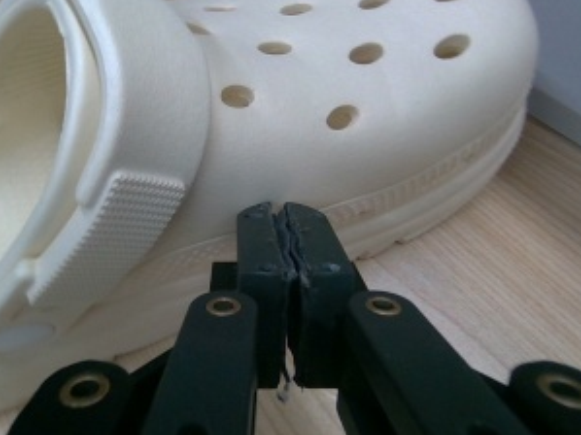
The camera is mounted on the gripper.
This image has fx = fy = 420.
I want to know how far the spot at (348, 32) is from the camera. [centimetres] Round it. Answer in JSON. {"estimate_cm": 11}
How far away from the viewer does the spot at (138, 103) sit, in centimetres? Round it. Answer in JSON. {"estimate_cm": 9}
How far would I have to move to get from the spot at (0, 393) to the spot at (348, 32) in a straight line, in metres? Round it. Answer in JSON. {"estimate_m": 0.14}
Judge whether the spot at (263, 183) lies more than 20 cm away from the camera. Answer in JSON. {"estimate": false}
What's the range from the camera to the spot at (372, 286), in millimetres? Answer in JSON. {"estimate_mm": 152}
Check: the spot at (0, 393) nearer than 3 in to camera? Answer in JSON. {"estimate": false}
